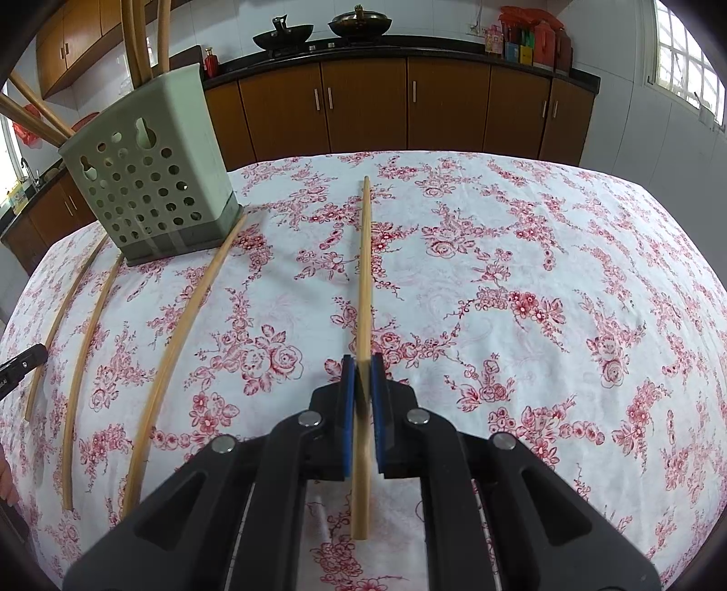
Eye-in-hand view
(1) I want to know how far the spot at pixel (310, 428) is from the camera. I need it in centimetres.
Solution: about 7.5 cm
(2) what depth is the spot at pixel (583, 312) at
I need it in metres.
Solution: about 0.140 m
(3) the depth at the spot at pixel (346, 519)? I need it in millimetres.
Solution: about 86 mm
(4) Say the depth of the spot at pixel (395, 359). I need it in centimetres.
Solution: about 13.3 cm
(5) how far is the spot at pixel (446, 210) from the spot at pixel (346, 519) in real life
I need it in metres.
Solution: about 0.218 m
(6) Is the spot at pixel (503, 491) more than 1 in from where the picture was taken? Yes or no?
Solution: yes
